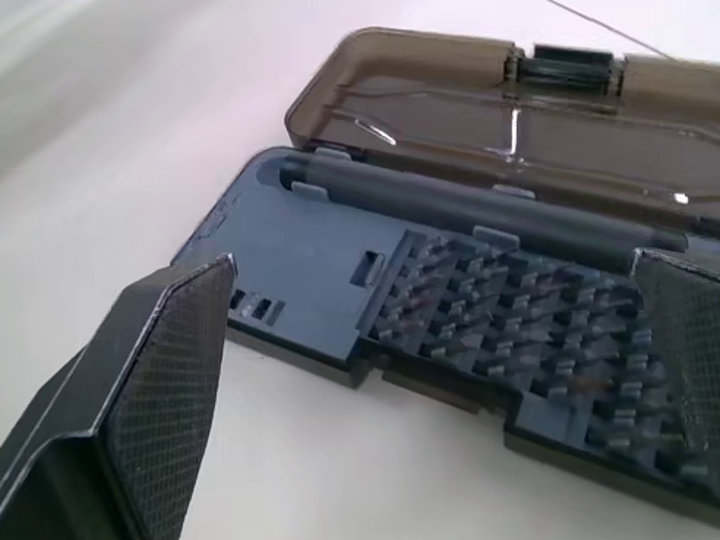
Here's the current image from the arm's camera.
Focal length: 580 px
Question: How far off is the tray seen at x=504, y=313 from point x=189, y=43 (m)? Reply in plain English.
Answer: Roughly 0.264 meters.

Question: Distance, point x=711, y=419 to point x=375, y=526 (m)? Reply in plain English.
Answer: ~0.112 meters

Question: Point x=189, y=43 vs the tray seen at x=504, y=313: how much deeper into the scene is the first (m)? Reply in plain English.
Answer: It's 0.157 meters deeper.

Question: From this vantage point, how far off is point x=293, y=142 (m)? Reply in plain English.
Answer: The camera is 0.264 meters from point x=293, y=142.

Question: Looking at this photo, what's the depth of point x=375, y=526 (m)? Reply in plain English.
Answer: The camera is 0.169 meters from point x=375, y=526.

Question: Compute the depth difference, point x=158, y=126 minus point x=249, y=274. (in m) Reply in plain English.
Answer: About 0.086 meters further away.

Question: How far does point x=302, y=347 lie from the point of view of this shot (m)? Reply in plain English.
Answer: Approximately 0.190 meters.

